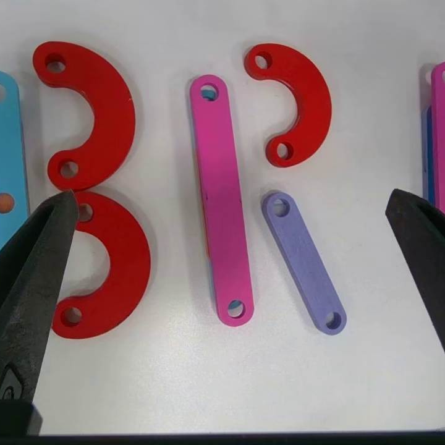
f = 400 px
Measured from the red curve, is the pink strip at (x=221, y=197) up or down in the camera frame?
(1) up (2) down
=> 2
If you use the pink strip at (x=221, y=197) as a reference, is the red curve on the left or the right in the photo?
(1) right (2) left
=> 1
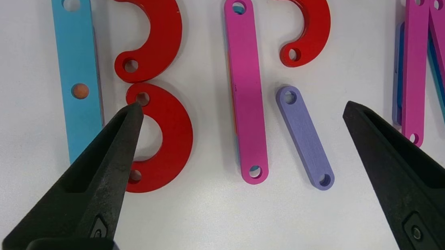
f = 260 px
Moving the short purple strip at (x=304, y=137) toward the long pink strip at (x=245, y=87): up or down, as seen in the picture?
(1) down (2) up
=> 2
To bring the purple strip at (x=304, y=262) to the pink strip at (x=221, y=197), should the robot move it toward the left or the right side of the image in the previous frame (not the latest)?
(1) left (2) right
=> 1
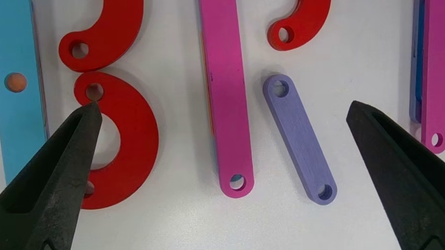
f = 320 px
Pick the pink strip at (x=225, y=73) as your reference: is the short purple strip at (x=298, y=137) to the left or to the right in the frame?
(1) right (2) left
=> 1
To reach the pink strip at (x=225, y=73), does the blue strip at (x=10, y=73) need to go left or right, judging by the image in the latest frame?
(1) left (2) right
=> 2
